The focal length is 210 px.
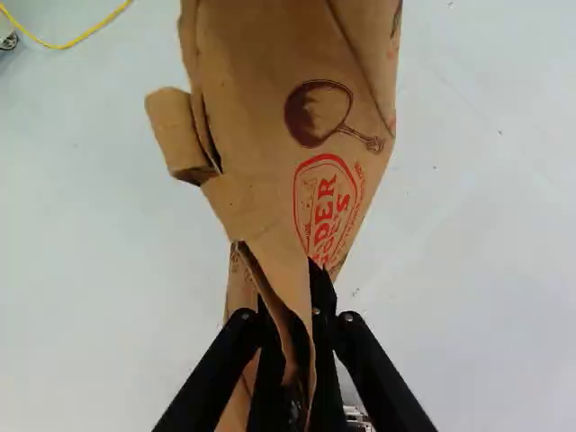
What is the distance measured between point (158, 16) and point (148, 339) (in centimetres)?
125.2

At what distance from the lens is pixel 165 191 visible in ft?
2.632

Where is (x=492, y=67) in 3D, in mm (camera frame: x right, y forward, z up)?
(767, 815, 617)

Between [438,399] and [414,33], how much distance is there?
137.4cm

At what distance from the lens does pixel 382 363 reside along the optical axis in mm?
100

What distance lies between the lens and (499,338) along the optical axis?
76.4 centimetres

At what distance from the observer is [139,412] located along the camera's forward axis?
780 mm

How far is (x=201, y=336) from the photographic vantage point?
2.570 ft

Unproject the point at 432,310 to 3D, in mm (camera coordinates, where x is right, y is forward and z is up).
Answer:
(489, 771, -307)

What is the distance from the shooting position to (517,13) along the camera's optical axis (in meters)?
0.827

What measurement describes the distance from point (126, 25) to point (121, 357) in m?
1.291

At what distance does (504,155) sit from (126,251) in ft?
4.802

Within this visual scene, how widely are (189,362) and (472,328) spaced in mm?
1036

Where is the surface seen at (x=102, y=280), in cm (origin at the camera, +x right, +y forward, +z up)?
(-72.6, 79.3, -20.8)

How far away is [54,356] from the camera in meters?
0.786

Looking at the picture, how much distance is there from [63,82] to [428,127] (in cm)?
144.0

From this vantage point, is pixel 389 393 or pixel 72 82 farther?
pixel 72 82

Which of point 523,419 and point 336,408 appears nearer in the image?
point 336,408

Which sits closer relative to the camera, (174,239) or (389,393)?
(389,393)

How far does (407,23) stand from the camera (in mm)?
822

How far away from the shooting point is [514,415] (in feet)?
2.456
